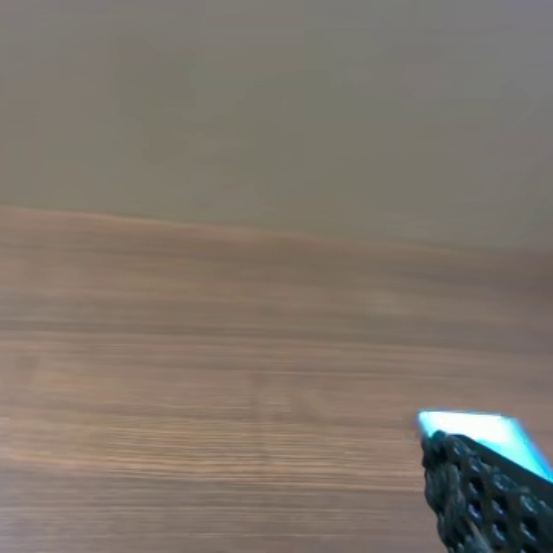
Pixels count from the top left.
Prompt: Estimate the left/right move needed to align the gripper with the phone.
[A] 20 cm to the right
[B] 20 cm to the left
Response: A

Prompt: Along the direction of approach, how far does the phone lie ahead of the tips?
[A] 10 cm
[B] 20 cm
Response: B

